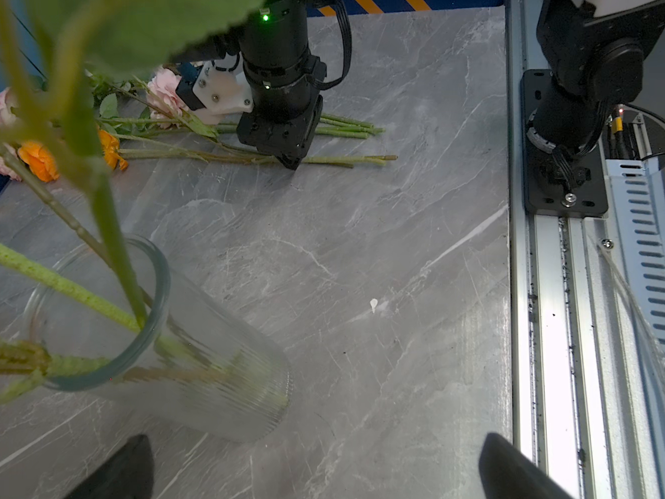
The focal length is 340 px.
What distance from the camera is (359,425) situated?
0.935 feet

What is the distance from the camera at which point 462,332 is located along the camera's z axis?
0.31 metres

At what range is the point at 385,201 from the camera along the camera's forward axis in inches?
15.31

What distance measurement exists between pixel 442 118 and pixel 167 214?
36.7 cm

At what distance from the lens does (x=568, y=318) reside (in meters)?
0.31

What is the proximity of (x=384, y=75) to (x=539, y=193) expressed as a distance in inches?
10.24

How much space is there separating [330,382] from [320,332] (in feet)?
0.15

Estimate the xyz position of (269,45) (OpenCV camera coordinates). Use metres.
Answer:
(-0.049, -0.145, 0.261)

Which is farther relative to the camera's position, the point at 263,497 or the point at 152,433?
the point at 152,433

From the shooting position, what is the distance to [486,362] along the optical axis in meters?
0.30

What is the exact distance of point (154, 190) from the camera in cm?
44.8

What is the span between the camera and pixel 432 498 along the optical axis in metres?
0.26

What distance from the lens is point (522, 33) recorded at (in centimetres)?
49.4

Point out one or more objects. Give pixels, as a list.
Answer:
- clear vase (160, 331)

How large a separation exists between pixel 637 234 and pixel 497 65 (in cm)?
26.3

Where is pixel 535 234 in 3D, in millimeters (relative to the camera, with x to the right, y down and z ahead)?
(202, -13, 349)

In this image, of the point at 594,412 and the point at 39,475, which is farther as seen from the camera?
the point at 39,475

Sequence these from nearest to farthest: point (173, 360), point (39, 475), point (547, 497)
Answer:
point (547, 497)
point (173, 360)
point (39, 475)
